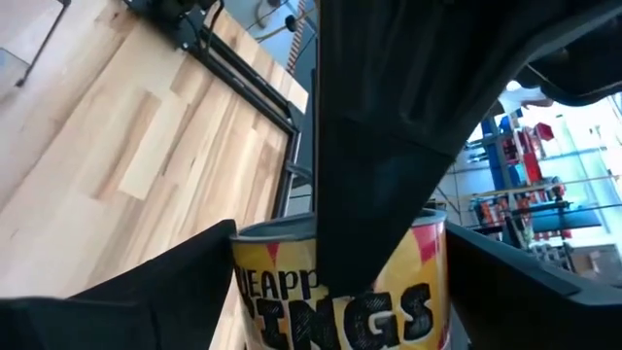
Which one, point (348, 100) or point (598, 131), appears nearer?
point (348, 100)

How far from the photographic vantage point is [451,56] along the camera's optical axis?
0.201 ft

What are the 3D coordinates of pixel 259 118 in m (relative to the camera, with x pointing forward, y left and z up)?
(0.729, 0.111, 0.137)

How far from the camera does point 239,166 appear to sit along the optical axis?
645 mm

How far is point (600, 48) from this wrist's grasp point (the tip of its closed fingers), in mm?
113

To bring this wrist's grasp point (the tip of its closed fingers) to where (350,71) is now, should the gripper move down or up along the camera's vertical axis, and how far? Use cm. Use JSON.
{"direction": "up", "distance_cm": 3.9}

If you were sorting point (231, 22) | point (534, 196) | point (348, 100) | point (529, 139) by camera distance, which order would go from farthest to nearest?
1. point (529, 139)
2. point (534, 196)
3. point (231, 22)
4. point (348, 100)

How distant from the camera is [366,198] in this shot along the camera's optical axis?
0.066m

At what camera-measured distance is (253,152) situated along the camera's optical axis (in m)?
0.685

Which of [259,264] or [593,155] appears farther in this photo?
[593,155]

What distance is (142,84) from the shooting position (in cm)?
52.1

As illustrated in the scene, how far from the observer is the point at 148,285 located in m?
0.062

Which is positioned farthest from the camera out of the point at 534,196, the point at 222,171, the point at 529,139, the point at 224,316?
the point at 529,139

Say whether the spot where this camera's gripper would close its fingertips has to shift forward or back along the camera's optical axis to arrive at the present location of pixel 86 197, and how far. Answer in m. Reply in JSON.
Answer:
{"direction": "forward", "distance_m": 0.310}

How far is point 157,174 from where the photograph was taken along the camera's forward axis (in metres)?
0.505

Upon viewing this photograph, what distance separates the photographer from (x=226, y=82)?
2.194ft

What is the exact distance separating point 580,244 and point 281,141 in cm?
384.2

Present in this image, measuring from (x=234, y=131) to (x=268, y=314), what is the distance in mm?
606

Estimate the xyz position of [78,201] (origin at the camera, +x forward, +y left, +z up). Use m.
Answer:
(0.410, 0.300, -0.031)

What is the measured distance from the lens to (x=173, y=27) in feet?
1.875

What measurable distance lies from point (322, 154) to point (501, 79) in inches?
1.46

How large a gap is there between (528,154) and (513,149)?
170mm

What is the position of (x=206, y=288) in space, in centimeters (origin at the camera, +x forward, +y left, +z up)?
(8.3, 2.7, -2.9)

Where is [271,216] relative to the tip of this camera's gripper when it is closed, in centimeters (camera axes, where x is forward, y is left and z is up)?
(57.2, 8.9, -6.4)

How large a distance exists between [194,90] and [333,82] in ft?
1.986
